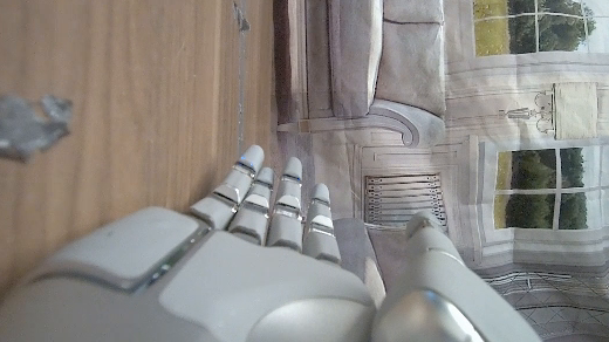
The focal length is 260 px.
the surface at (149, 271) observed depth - 5.9 cm.
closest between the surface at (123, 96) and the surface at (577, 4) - The surface at (123, 96).
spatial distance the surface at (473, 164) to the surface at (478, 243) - 16.7 cm.
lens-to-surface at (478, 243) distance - 56.4 cm.
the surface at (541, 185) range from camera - 54.1 cm.
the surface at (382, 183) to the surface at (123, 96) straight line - 51.3 cm.
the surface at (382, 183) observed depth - 55.4 cm.
